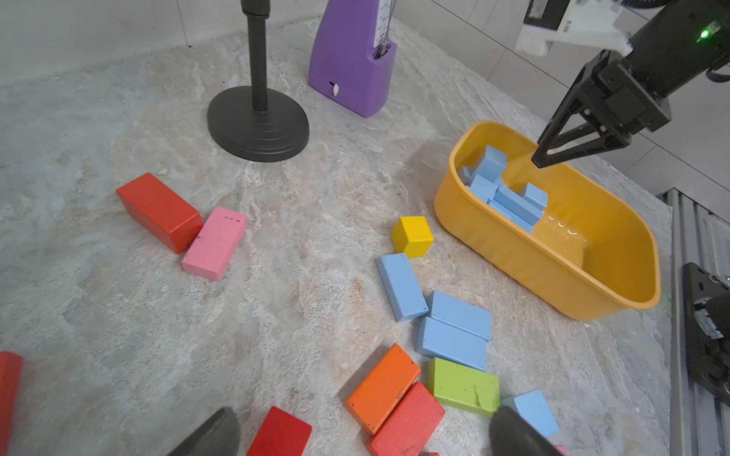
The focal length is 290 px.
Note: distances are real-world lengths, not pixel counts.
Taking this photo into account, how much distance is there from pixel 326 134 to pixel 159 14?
9.81 inches

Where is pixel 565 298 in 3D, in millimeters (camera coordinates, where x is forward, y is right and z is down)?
(287, 203, 68)

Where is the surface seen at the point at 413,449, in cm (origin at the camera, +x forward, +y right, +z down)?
(18.7, 3.3, 14.1)

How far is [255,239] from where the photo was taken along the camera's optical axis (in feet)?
0.863

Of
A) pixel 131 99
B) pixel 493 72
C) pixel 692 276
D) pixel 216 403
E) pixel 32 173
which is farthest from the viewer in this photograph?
pixel 493 72

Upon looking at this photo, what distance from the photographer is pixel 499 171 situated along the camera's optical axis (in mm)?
354

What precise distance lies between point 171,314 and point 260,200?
0.121 meters

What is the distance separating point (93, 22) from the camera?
1.105ft

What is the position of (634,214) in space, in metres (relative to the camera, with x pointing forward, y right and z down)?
(0.332, 0.309, -0.013)

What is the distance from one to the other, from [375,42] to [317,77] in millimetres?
90

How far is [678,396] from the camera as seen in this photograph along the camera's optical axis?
28.5 cm

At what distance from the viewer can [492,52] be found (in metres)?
0.573

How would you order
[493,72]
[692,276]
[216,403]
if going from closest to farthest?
[216,403], [692,276], [493,72]

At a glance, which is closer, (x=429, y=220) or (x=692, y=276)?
(x=429, y=220)

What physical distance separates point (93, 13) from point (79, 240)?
0.854 ft

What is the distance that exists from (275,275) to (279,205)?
0.072 meters

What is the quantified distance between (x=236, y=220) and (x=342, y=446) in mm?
186

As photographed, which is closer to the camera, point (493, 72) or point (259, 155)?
point (259, 155)

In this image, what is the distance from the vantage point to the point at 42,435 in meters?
0.159

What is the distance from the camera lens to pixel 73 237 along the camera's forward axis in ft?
0.739

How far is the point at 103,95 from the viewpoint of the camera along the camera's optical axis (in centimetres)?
31.4

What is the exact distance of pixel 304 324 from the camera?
0.231 metres

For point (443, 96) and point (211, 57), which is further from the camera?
point (443, 96)
